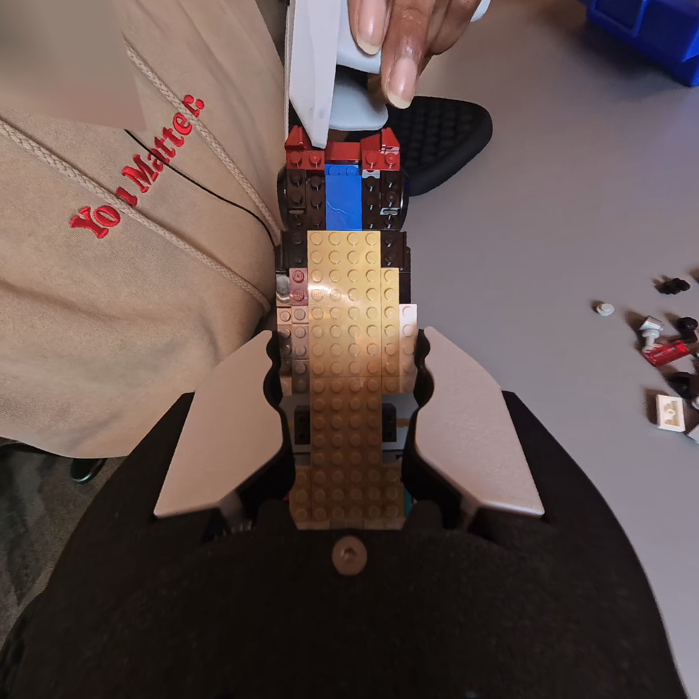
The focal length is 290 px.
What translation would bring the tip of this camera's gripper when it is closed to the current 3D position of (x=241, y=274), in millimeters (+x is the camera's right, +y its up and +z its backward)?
(-90, 54, -101)

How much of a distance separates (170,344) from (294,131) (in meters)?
0.171

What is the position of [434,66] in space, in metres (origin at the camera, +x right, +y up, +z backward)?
(0.118, 0.394, -0.408)

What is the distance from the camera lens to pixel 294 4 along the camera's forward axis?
0.111m

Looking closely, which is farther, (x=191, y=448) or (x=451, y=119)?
(x=451, y=119)

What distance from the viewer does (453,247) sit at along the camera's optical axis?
246 millimetres

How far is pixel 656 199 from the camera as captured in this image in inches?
7.71

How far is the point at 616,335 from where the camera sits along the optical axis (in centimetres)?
16.8

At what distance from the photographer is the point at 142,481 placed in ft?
0.213

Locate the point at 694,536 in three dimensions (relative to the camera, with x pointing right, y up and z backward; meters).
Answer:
(0.144, -0.078, -0.122)

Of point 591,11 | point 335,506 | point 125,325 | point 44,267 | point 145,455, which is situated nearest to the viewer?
point 145,455

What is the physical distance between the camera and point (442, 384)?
9.3 centimetres

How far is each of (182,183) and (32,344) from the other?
0.455 feet

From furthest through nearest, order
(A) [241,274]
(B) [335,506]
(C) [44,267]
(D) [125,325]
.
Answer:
1. (A) [241,274]
2. (D) [125,325]
3. (C) [44,267]
4. (B) [335,506]

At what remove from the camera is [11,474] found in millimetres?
1644

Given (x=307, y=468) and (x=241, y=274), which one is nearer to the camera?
(x=307, y=468)

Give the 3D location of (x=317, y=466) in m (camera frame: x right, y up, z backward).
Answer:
(-0.014, -0.052, -0.130)

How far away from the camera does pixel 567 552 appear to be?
5.3 centimetres

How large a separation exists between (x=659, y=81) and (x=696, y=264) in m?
0.193

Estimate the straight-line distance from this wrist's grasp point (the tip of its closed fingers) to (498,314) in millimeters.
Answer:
120

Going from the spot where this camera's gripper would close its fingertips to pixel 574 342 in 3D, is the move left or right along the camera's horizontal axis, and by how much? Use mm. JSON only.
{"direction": "right", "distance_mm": 135}

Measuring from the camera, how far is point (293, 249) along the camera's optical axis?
0.416 feet

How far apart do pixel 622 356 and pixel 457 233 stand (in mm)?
149

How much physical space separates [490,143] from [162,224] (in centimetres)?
30.4

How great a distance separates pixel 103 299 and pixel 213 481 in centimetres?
19.2

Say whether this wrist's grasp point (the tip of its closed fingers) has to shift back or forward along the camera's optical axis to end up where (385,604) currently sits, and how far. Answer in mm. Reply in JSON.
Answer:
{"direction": "back", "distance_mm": 100}
